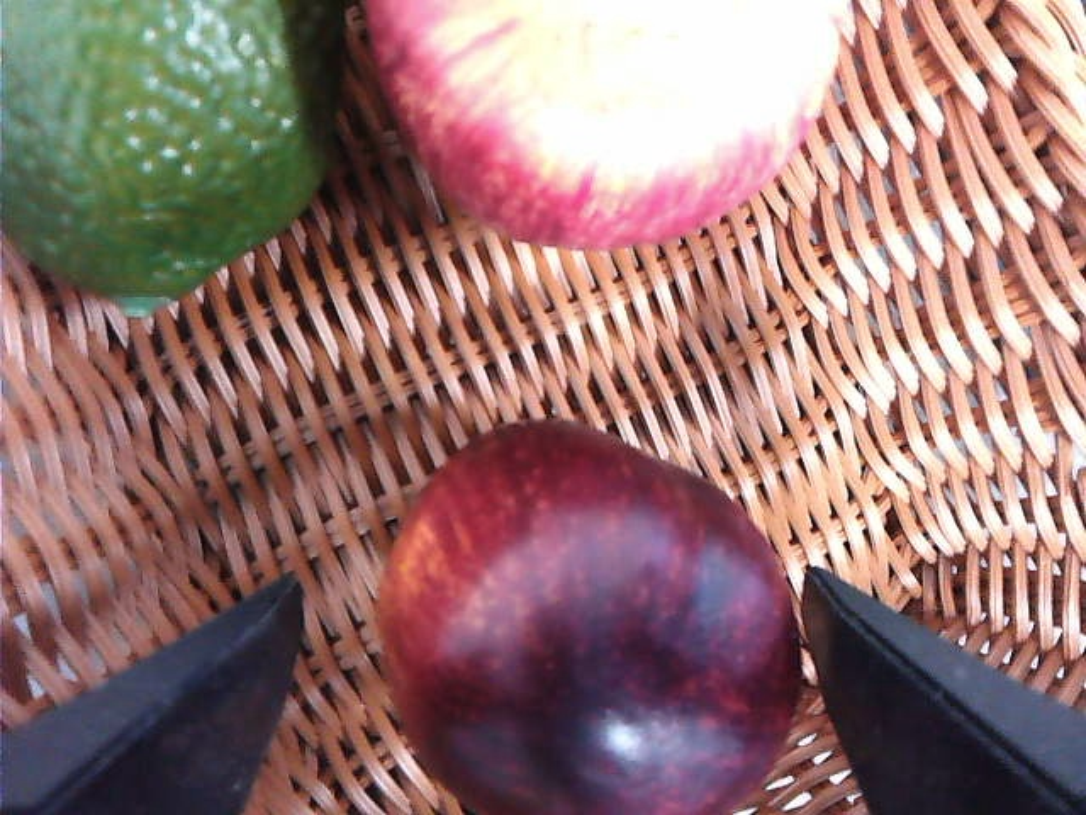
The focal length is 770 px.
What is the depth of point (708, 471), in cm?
16.3
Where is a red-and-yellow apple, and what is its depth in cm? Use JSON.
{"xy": [610, 111], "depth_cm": 9.5}
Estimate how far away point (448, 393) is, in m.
0.156
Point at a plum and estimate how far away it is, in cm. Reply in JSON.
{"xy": [586, 627], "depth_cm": 9.8}
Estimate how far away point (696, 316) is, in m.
0.162
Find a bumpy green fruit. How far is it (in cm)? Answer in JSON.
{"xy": [153, 146], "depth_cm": 10.4}
